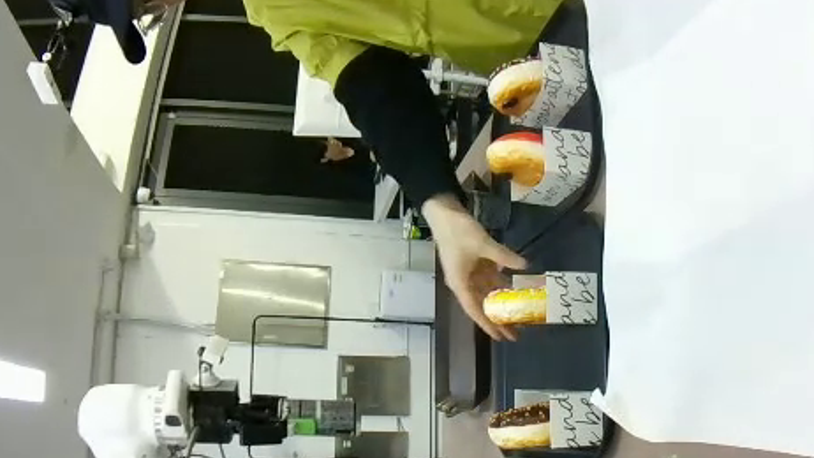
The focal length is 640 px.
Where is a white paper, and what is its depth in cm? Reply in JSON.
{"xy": [568, 148], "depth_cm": 64.4}
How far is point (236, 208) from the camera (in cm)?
413.3
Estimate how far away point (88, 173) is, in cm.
319.5
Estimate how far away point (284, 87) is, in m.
4.184
